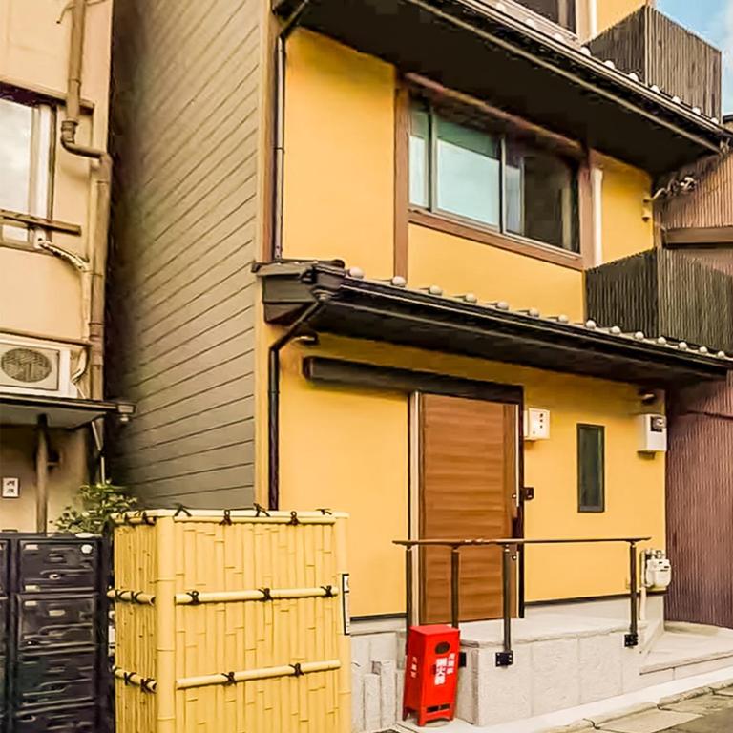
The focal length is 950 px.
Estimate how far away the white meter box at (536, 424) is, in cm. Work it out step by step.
Endpoints: (536, 408), (536, 441)
Real span ≈ 33.6 cm
Apparent span = 441 - 408 = 33 px
Depth = focal length × real span / apparent span = 950 × 33.6 / 33 = 967.3 cm
